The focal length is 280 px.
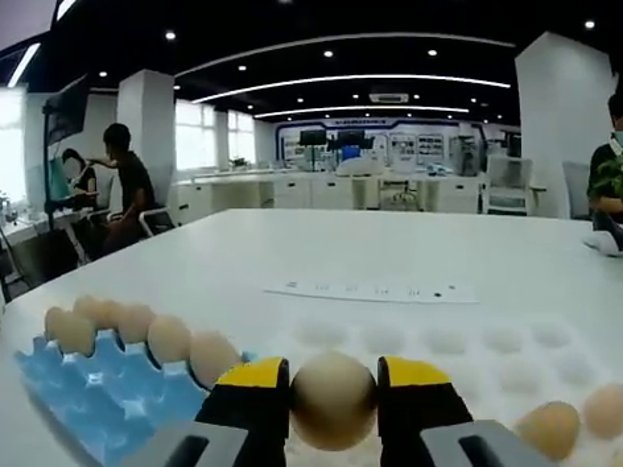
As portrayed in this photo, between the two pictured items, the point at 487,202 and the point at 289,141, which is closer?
the point at 487,202

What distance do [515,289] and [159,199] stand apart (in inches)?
87.10

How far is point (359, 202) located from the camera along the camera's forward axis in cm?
283.0

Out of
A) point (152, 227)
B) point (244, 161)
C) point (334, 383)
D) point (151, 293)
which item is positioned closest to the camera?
point (334, 383)

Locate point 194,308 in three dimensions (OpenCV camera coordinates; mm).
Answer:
(-153, 97, 333)

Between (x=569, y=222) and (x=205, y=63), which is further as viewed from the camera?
(x=205, y=63)

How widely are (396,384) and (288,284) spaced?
12.90 inches

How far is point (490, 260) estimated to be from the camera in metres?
0.433

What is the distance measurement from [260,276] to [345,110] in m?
5.613

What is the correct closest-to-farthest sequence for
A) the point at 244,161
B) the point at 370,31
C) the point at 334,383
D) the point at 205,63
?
the point at 334,383
the point at 370,31
the point at 205,63
the point at 244,161

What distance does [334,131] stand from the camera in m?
5.583

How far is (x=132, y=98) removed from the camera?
3.271 metres

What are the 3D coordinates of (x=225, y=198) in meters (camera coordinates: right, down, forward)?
(-1.039, -0.414, 3.214)

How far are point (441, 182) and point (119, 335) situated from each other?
8.456 feet

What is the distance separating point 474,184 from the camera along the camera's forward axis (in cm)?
222.4

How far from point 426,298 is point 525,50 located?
3.974 meters

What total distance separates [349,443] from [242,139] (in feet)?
20.969

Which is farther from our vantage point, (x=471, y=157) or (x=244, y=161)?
(x=244, y=161)

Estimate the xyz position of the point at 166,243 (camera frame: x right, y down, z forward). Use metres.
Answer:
(-0.366, 0.026, 0.639)

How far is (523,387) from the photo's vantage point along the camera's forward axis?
0.424ft

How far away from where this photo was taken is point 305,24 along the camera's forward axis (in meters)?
2.937

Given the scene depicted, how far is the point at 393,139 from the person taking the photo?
5.295 m

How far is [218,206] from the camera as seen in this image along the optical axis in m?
3.115
